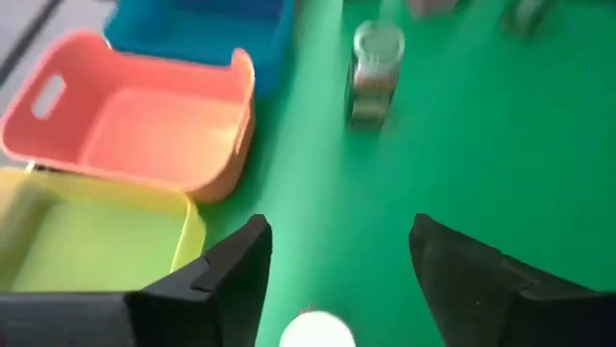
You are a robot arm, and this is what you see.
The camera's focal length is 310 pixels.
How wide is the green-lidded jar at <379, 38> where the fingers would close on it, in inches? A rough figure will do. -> About 2 inches
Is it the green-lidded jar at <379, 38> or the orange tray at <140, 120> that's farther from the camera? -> The orange tray
